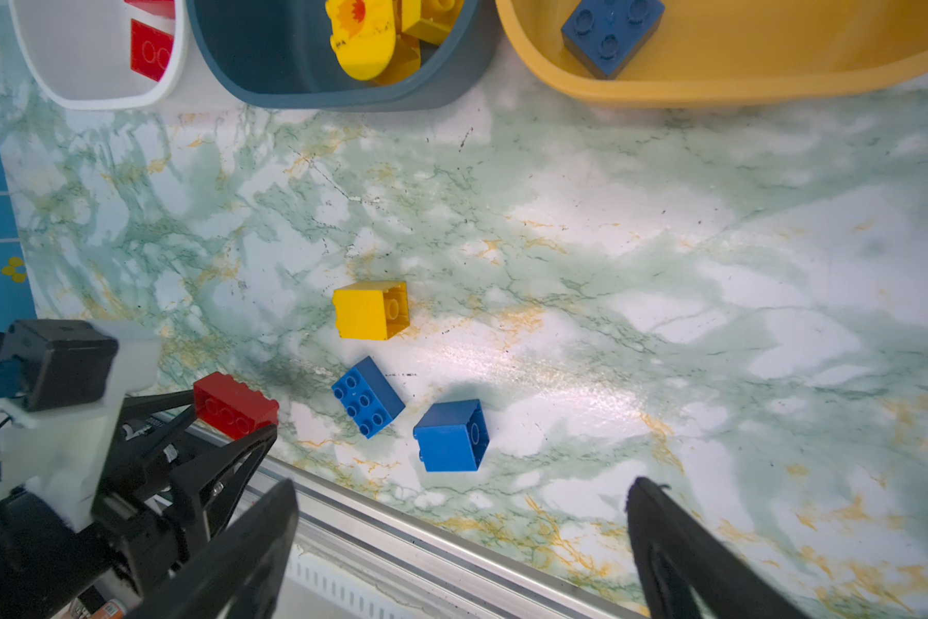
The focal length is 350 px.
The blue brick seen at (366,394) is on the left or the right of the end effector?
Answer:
Confirmed: left.
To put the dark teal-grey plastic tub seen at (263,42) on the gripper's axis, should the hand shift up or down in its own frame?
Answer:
The gripper should go up.
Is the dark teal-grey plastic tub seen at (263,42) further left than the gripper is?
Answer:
Yes
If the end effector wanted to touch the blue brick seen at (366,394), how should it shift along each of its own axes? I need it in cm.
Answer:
Go 6.5 cm to the left, 8.4 cm down and 13.8 cm forward.
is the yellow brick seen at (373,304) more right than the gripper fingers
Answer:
No
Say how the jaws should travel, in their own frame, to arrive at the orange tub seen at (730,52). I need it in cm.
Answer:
Using the gripper's own axes, the move from the fingertips to the orange tub seen at (730,52) is 12.8 cm to the right, 11.3 cm up and 13.0 cm forward.
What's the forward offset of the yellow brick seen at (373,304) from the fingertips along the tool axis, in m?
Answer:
Close to 0.139 m.
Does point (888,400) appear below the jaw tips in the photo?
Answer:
No.
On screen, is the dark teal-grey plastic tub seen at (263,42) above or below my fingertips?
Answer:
The dark teal-grey plastic tub seen at (263,42) appears above the fingertips in the shot.
